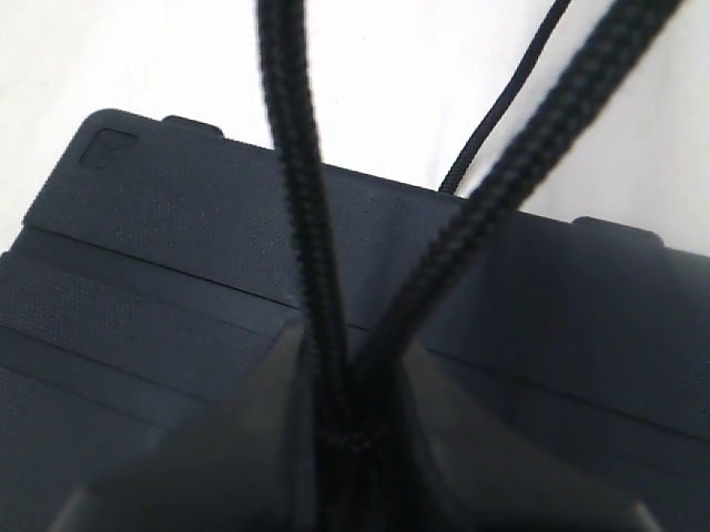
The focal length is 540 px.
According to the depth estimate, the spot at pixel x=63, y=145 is thirty centimetres from the camera.
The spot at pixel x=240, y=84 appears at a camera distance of thirty-one centimetres.
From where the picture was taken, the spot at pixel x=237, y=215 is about twenty-one centimetres away.
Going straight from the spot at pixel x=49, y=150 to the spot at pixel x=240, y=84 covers eleven centimetres.
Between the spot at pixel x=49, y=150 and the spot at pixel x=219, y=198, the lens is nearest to the spot at pixel x=219, y=198.
